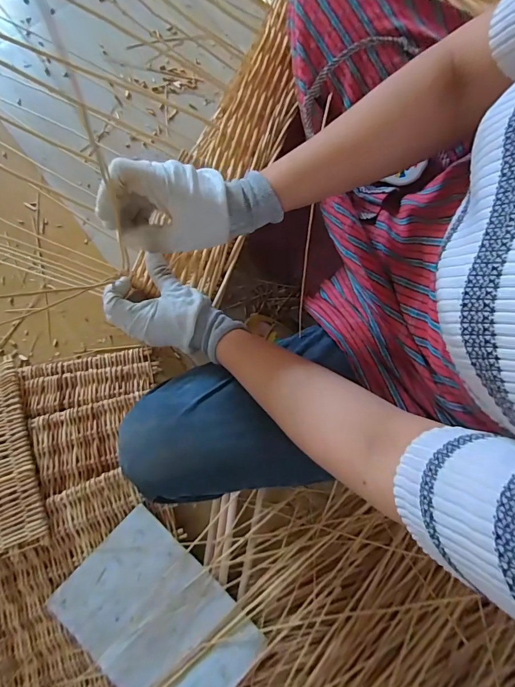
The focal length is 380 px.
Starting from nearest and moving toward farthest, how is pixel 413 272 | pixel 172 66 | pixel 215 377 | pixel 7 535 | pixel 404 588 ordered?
pixel 413 272, pixel 215 377, pixel 7 535, pixel 404 588, pixel 172 66

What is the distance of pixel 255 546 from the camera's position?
71.8 cm

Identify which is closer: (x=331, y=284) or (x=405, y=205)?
(x=405, y=205)

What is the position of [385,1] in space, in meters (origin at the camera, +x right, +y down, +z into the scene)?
(0.143, -0.392, 0.418)

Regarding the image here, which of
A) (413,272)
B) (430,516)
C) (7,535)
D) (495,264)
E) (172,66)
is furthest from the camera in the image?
(172,66)

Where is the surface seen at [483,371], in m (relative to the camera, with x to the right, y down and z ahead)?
(0.123, 0.013, 0.231)

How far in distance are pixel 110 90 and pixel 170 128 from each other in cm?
17.2

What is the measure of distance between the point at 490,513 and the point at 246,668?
2.111 feet

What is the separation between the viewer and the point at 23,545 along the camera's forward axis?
0.616m

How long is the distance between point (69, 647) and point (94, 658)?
0.047 meters

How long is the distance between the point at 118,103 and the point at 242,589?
3.517ft

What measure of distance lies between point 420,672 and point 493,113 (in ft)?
2.605

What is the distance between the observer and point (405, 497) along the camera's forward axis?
0.278m

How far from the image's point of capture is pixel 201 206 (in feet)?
1.084

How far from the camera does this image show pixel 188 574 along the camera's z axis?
2.216 feet

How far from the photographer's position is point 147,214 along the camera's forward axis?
370 millimetres

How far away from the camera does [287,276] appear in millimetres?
822

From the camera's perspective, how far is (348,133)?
34.8 cm

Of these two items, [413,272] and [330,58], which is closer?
[413,272]

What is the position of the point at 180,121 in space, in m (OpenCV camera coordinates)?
(-0.195, -0.555, 0.877)

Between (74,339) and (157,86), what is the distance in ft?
2.131

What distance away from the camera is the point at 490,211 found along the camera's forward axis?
9.45 inches
